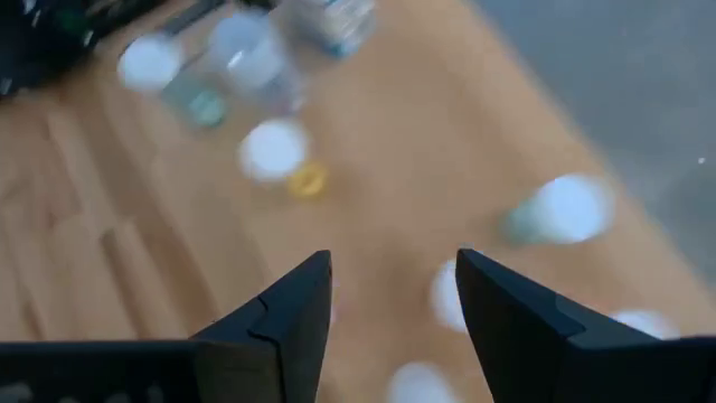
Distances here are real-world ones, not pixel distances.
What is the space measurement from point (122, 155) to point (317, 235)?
31.7 centimetres

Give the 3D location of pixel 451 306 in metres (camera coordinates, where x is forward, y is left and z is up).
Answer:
(0.202, -0.048, -0.058)

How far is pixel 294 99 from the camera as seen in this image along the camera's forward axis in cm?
22.3

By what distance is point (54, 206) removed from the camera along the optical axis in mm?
401

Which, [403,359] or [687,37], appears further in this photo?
[687,37]

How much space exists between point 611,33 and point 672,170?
441 millimetres

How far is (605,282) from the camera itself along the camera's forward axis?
196 millimetres

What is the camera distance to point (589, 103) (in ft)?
3.405

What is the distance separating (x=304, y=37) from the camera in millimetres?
243

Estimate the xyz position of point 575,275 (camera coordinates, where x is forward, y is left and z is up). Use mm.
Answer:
(198, -116, -40)

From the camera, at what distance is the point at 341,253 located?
0.213m

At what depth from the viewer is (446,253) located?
208 mm

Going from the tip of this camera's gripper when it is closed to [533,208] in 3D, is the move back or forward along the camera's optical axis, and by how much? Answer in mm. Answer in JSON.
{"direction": "forward", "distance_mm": 46}

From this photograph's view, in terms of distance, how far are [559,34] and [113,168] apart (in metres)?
1.206

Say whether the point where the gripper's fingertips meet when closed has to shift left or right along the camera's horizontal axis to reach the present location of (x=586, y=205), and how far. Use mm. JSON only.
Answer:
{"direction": "right", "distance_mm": 78}

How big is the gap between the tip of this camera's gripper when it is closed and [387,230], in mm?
105

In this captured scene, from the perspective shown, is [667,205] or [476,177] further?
[667,205]

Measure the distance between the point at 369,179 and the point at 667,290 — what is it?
173 mm

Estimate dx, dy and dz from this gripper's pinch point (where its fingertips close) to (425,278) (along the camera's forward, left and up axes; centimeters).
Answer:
(9.7, -2.4, -2.4)

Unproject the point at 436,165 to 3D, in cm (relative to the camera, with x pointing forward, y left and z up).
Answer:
(21.9, -4.3, 2.3)

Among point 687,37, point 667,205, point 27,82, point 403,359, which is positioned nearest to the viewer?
point 403,359

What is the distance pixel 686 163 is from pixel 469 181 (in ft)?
3.722

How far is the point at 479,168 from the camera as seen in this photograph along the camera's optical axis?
8.48 inches

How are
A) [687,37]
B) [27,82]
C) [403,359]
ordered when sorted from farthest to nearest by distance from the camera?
[687,37], [27,82], [403,359]

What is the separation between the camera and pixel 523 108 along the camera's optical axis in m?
0.220

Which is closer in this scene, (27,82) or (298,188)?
(298,188)

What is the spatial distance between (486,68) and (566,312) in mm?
196
